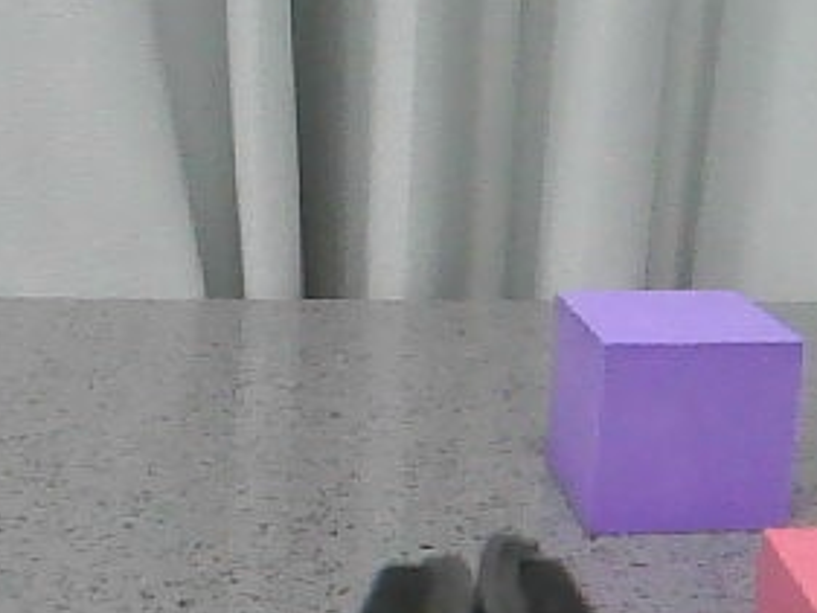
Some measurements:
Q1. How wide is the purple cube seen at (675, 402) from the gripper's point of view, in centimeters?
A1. 8.0

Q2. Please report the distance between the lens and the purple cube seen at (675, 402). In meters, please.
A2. 0.412

